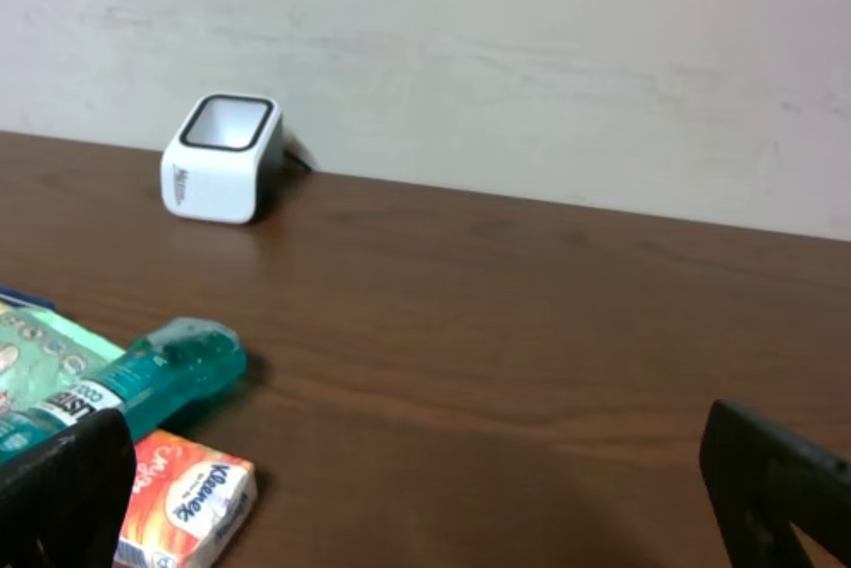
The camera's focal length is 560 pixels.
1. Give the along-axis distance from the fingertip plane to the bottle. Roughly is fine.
around 17 cm
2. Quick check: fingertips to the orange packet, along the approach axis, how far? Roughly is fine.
around 10 cm
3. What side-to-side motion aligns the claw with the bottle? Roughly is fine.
12 cm to the left
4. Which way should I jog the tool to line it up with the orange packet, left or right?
left
